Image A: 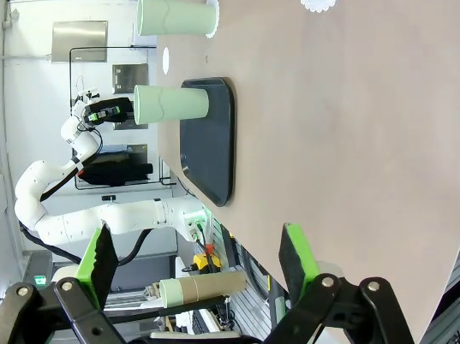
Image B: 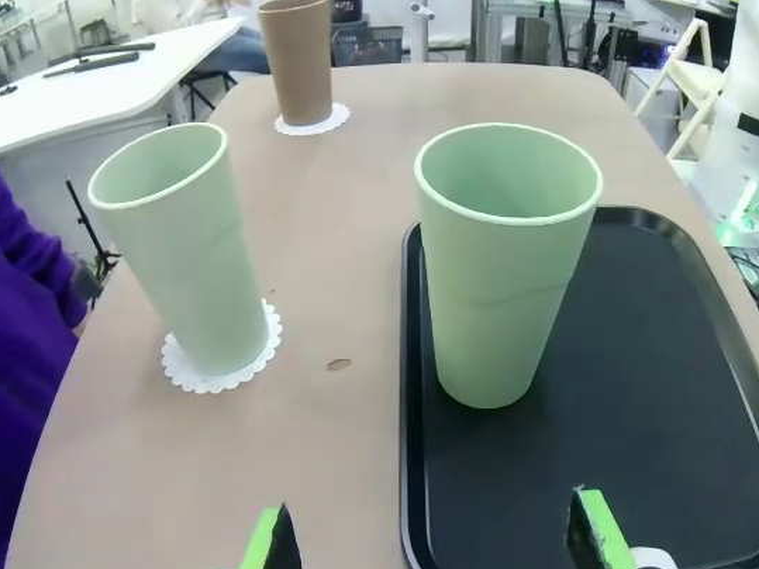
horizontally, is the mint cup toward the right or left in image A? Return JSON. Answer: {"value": "left"}
